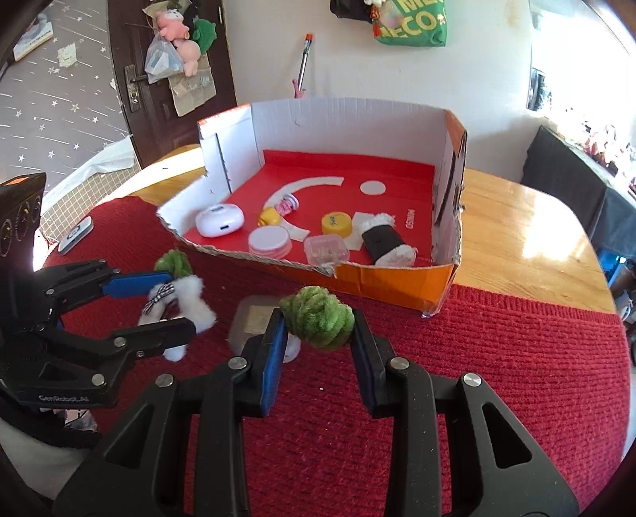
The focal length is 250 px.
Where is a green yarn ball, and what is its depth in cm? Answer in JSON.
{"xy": [318, 316], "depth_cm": 10.5}
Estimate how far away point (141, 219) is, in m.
0.306
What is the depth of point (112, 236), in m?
0.293
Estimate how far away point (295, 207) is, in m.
0.263
